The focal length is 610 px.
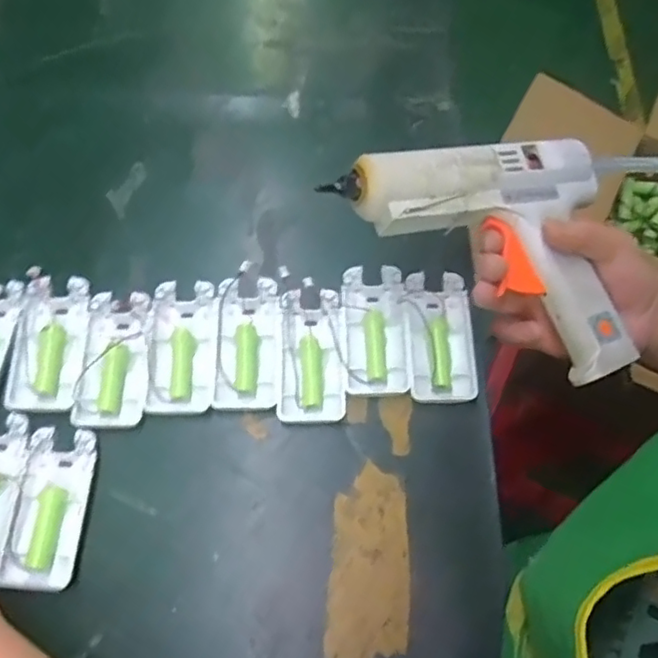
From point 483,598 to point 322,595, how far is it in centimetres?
10.6

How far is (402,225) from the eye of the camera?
0.371 m

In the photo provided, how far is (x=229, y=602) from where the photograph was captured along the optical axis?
381mm

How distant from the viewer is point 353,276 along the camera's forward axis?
45.2cm

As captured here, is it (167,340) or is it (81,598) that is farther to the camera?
(167,340)

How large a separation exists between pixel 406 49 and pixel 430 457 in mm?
355

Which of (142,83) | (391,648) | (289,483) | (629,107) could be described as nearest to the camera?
(391,648)

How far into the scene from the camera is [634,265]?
391mm

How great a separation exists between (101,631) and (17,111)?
1.391 feet

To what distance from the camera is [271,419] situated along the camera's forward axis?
0.418 m

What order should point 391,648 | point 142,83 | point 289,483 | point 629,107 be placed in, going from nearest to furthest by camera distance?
1. point 391,648
2. point 289,483
3. point 142,83
4. point 629,107

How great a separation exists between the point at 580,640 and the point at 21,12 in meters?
0.636

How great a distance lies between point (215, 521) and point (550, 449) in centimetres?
52.5

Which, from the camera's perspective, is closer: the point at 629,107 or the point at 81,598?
the point at 81,598

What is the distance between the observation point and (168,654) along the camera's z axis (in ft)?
1.202

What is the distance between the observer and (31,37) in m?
0.544

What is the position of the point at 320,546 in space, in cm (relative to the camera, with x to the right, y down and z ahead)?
(-0.6, 14.1, 39.5)

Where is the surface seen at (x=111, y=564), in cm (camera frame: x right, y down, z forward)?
(-13.6, 14.7, 38.2)

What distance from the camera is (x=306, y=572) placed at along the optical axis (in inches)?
15.32

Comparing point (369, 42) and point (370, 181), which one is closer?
point (370, 181)

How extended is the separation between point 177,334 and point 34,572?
17.1 centimetres

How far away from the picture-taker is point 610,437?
73.0 centimetres

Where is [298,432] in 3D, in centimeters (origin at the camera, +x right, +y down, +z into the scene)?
(-2.1, 7.1, 41.6)
